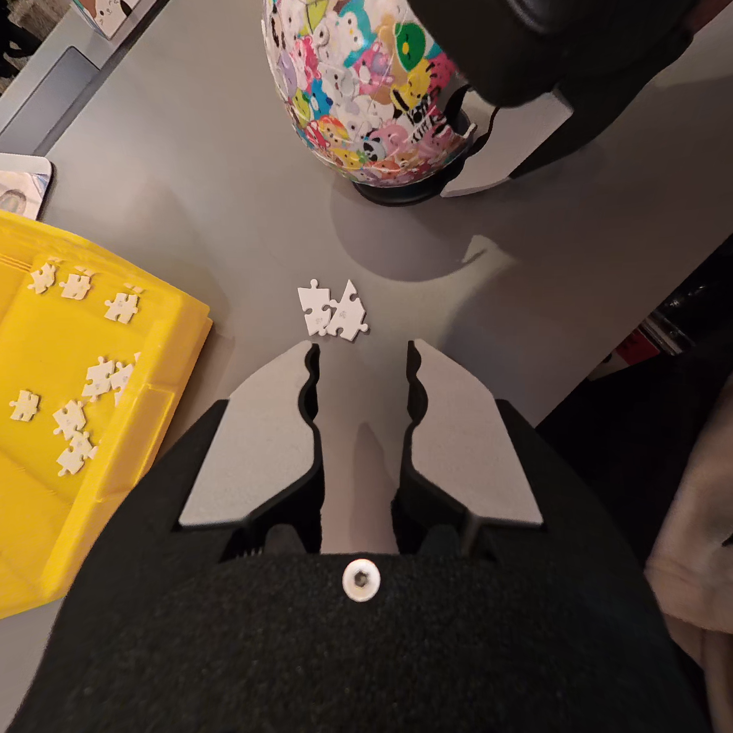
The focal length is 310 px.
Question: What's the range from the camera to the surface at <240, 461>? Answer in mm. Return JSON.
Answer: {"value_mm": 73}

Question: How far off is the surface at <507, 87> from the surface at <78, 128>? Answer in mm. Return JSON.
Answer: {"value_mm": 517}

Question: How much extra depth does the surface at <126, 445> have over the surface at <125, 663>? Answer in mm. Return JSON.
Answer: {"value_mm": 156}

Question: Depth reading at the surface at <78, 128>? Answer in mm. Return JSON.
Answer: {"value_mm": 357}

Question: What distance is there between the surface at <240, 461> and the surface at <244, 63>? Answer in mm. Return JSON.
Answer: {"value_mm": 398}

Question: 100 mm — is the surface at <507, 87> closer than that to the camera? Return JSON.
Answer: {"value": true}

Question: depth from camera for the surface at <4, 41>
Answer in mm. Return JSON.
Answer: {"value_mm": 1035}

